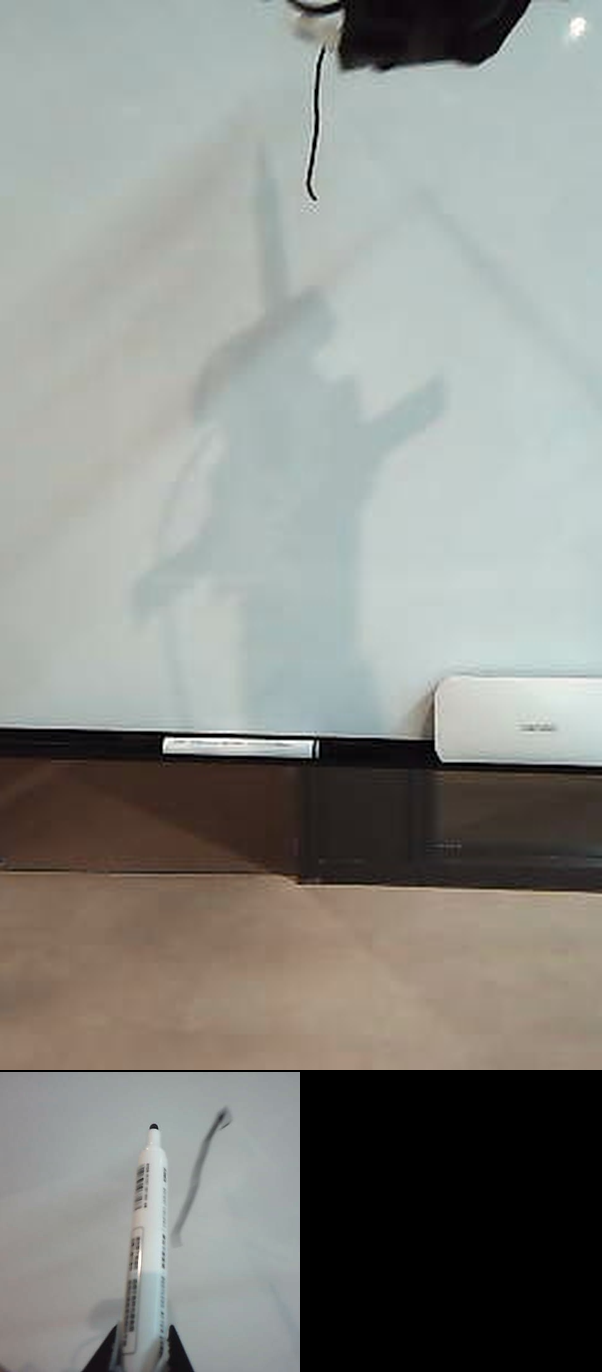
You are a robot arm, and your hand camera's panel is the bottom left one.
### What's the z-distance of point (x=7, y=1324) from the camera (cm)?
46.0 cm

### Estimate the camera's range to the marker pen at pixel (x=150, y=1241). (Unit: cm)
11.4 cm

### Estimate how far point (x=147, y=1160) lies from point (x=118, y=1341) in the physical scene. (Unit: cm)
8.0 cm

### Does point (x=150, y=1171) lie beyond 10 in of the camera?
no

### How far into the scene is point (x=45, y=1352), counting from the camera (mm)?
426 mm

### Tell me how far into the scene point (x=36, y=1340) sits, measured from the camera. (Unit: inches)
16.9 in

